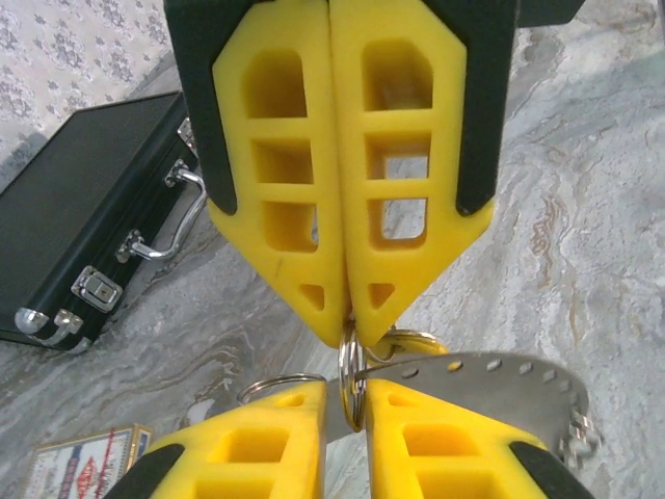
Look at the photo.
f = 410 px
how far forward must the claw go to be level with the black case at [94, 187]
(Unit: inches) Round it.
~12 inches
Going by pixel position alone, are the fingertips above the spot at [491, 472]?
yes
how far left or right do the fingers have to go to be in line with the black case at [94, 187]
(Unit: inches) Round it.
left: 9 inches
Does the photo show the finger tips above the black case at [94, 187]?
no
